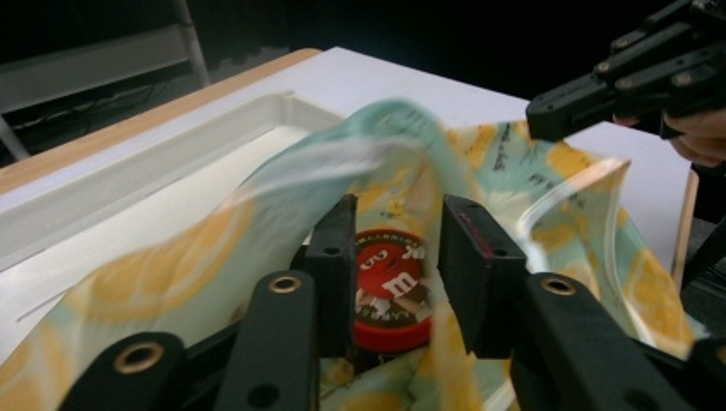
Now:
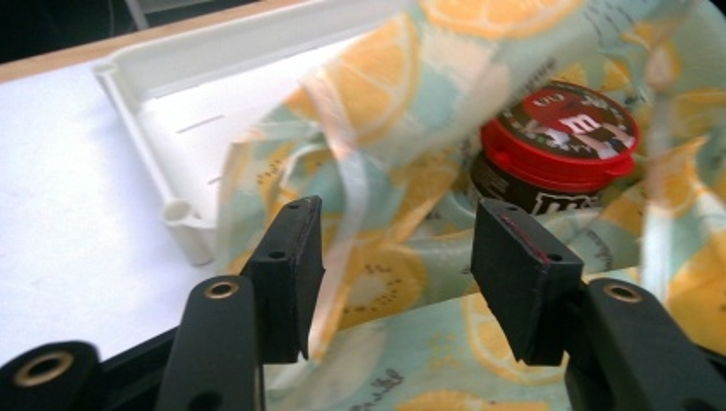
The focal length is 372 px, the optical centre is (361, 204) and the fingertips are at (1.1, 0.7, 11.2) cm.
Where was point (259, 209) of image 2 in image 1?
out of view
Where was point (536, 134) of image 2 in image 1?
[362, 306]
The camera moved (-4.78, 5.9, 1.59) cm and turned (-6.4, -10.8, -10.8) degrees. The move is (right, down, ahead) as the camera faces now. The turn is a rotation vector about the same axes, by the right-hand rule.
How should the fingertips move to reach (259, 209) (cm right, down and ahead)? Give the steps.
In image 1: out of view, so can't triangulate
Depth by eye ~ 13.1 cm
Right of the camera = (x - centre x) * depth / focal length = (259 - 361) * 13.1 / 372 = -3.6 cm
Down from the camera = (y - centre y) * depth / focal length = (209 - 204) * 13.1 / 372 = 0.2 cm
Offset = (right, down, depth) - fingertips = (-3.6, 0.2, 13.1) - (1.1, 0.7, 11.2) = (-4.7, -0.5, 1.9) cm
Would closing now pinch that exact spot? no
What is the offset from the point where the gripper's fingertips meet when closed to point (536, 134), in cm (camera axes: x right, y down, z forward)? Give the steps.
In image 1: (362, 306)
Lens distortion: small
Corrected for the turn = (362, 306) rotated by (6.4, 10.8, 10.8) degrees = (417, 269)
Disparity in y = 269 - 134 = 135 px
Pixels from centre = 269 - 204 = 65 px
Depth = (focal length * move down - pixels from centre * move ahead) / disparity = (372 * 5.9 - 65 * 1.59) / 135 = (2194.8 - 103.35) / 135 = 2091.45 / 135 = 15.5 cm
Right of the camera = (x - centre x) * depth / focal length = (536 - 361) * 15.5 / 372 = 7.3 cm
Down from the camera = (y - centre y) * depth / focal length = (134 - 204) * 15.5 / 372 = -2.9 cm
Offset = (right, down, depth) - fingertips = (7.3, -2.9, 15.5) - (1.1, 0.7, 11.2) = (6.2, -3.6, 4.3) cm
Would closing now pinch that exact spot? no
